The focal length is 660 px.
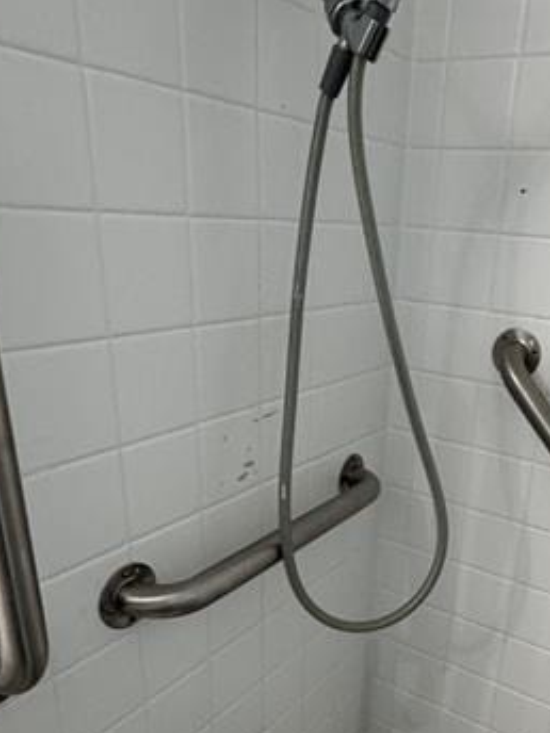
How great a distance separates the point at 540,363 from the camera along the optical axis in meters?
0.81

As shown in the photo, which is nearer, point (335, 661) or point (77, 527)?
point (77, 527)

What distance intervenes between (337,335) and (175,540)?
1.08ft

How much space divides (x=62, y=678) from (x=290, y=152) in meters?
0.55

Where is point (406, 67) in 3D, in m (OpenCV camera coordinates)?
(0.17, -0.35, 0.89)

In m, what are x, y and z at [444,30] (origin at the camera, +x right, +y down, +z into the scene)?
(0.21, -0.38, 0.86)

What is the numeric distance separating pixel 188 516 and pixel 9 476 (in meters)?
0.27

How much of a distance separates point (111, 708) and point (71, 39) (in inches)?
21.7

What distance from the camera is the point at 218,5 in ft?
2.11

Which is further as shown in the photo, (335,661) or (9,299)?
(335,661)

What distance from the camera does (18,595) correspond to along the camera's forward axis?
44cm

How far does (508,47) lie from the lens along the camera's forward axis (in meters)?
0.81

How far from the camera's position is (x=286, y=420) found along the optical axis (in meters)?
0.70

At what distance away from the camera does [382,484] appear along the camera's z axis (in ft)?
3.24

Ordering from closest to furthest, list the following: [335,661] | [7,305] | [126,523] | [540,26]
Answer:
[7,305], [126,523], [540,26], [335,661]

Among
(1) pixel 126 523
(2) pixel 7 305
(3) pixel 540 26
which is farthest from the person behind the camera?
(3) pixel 540 26

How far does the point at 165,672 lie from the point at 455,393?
51cm

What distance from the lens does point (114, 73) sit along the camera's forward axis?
57 centimetres

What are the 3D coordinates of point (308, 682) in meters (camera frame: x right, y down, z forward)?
(0.05, 0.46, 0.90)

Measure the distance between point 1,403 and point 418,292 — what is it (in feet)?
2.00

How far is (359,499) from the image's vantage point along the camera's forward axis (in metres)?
0.83

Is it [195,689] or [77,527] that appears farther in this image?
[195,689]

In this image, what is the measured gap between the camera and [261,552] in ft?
2.26
